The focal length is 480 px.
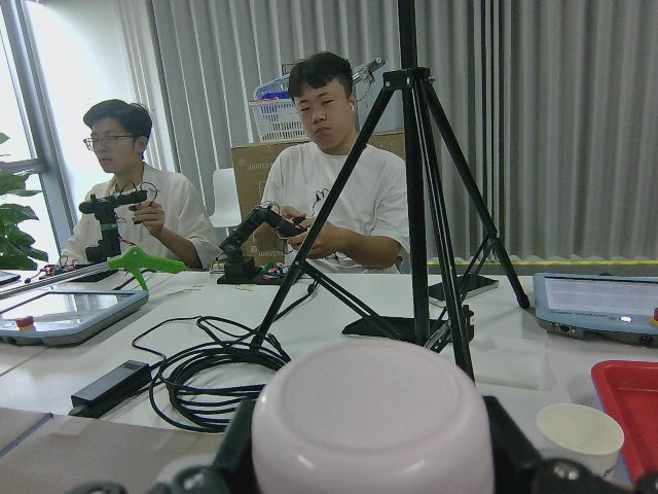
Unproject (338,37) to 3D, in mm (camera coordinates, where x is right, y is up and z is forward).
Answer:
(50, 1382, 3155)

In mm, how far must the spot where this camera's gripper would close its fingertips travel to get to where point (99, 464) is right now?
406

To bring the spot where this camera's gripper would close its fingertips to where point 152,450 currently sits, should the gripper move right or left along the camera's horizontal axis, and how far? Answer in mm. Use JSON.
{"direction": "left", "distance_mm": 187}

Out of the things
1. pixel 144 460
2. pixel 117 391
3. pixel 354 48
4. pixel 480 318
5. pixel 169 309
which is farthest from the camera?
pixel 354 48

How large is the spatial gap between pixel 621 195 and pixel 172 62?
320.8cm

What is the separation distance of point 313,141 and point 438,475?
4.735 feet

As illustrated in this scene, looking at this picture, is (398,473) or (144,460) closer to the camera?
(398,473)

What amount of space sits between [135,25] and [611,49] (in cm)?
316.5

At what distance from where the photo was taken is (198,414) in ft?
2.085

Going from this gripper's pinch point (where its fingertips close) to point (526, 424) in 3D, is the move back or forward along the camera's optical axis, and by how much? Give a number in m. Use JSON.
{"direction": "forward", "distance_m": 0.411}

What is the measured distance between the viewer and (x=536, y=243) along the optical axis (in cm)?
325.1

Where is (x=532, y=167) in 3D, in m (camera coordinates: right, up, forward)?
(1.306, 0.519, 3.109)

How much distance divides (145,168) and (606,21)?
2.698 metres

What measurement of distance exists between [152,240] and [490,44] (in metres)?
2.418

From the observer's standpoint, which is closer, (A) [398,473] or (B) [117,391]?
(A) [398,473]

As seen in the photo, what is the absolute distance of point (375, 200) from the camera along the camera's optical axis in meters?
1.500

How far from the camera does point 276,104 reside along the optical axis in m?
2.626

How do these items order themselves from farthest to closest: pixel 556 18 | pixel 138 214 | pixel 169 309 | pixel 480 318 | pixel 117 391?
pixel 556 18
pixel 138 214
pixel 169 309
pixel 480 318
pixel 117 391

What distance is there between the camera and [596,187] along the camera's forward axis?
304.4cm

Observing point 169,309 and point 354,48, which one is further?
point 354,48

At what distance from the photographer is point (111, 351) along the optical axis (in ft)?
2.814

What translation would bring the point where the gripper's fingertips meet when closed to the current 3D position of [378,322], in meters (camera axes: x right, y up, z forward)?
(0.059, -0.055, 0.554)

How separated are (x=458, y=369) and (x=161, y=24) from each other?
3.895 m

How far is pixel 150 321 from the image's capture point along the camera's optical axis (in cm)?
97.8

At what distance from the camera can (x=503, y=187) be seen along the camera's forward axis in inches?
125.26

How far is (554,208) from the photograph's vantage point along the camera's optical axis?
3.147 m

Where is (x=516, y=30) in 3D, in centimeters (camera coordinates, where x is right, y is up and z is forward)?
(112.4, 131.3, 289.3)
